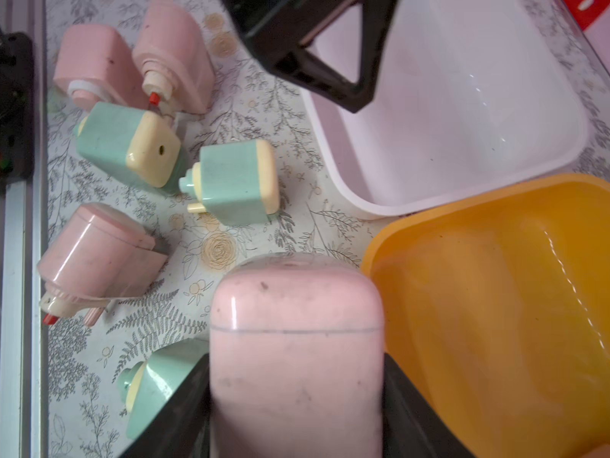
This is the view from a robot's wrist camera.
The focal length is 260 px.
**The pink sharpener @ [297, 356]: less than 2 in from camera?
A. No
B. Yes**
A

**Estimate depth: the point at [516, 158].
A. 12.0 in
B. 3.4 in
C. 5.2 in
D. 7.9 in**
A

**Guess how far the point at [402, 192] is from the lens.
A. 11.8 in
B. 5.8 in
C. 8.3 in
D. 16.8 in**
A

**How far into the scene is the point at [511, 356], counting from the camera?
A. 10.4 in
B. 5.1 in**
A

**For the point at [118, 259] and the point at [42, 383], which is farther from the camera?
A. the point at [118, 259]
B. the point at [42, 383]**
B

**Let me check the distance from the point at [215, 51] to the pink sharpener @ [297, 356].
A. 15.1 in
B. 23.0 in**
A

